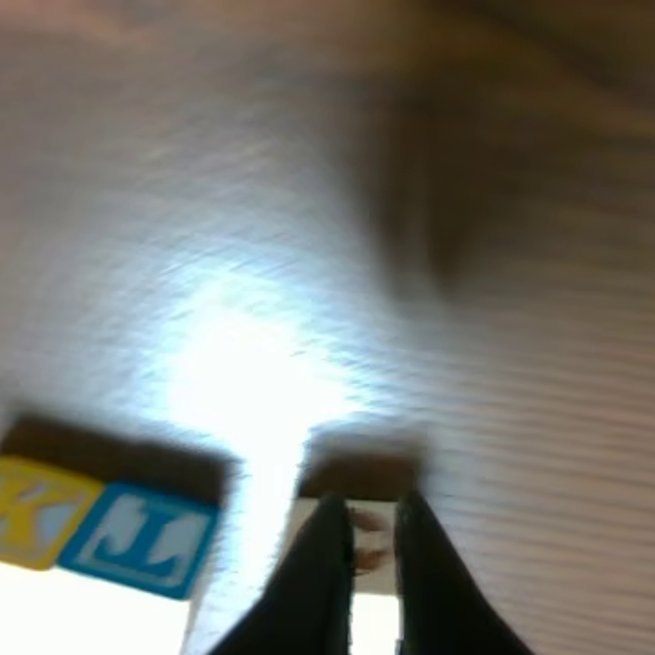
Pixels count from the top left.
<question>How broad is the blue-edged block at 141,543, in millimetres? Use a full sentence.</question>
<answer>Measured across, the blue-edged block at 141,543 comes to 28 millimetres.</answer>
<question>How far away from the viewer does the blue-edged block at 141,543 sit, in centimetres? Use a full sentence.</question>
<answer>Along the camera's viewing axis, the blue-edged block at 141,543 is 13.1 centimetres out.</answer>
